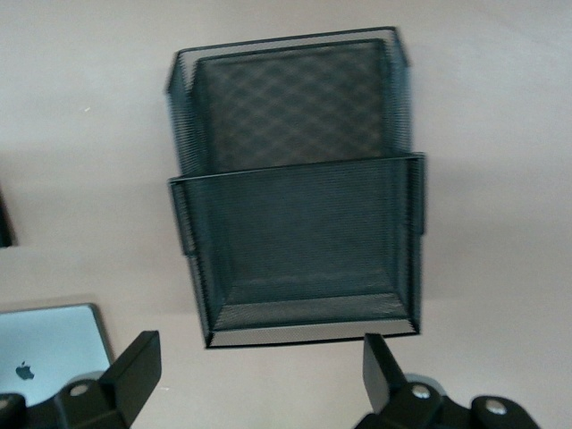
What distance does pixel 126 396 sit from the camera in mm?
118

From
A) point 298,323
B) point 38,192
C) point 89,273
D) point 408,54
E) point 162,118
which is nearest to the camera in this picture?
point 298,323

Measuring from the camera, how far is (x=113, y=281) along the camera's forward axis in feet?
1.793

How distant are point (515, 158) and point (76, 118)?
0.613m

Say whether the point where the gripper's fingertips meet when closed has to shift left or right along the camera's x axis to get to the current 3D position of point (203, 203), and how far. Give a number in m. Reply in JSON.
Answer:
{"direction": "left", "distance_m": 0.089}

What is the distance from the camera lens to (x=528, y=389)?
577 mm

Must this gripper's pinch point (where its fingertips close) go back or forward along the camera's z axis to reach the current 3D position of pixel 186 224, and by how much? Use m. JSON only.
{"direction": "forward", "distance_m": 0.207}

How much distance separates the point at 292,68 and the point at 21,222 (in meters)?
0.468

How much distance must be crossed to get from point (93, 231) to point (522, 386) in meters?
0.742

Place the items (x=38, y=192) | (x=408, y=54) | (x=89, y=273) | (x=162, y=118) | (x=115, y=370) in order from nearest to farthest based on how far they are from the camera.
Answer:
(x=115, y=370) → (x=408, y=54) → (x=162, y=118) → (x=38, y=192) → (x=89, y=273)

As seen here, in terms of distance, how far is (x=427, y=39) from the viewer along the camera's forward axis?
439 mm

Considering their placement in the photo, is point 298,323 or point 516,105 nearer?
point 298,323

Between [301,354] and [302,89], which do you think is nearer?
[302,89]

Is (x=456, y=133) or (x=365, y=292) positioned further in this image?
(x=365, y=292)

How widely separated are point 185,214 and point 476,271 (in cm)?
43.3

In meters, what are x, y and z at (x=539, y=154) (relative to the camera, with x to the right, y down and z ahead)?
(0.346, -0.085, 0.471)

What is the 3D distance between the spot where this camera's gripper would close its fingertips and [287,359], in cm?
44.9

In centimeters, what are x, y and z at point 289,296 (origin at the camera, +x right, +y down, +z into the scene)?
(0.1, 11.9, 51.4)

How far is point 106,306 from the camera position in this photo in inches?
22.01

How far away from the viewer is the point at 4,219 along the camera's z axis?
0.521m

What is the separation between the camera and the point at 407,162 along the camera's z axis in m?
0.356

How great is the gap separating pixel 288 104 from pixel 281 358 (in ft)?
1.327

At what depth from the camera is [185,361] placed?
583 mm

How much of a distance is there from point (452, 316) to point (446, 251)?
113mm

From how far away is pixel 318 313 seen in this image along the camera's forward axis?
427 mm

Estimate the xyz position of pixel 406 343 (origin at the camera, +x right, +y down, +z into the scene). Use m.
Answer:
(0.192, 0.208, 0.561)

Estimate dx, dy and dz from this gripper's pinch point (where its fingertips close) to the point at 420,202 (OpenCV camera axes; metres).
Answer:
(0.146, -0.074, 0.190)
